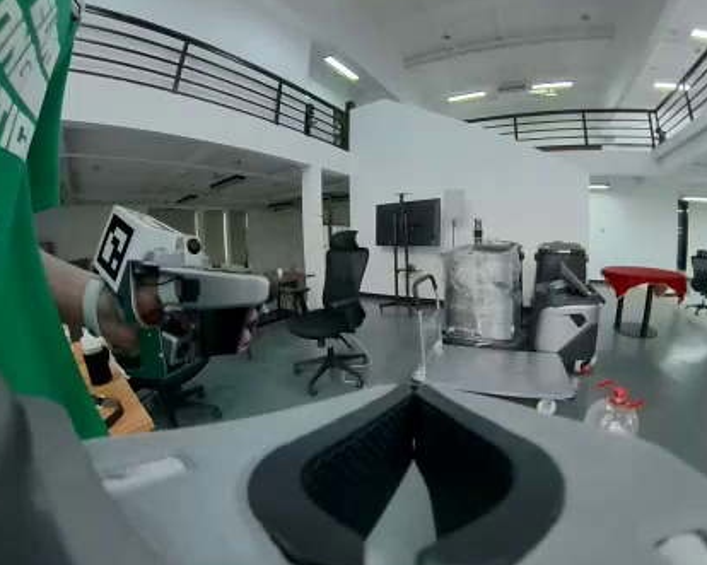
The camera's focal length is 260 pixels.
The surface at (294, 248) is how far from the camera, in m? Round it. The depth is 8.18 m.
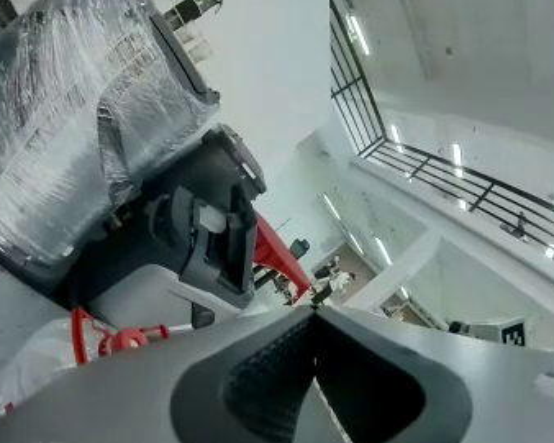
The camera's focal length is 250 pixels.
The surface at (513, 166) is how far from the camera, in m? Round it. The depth is 4.09 m.
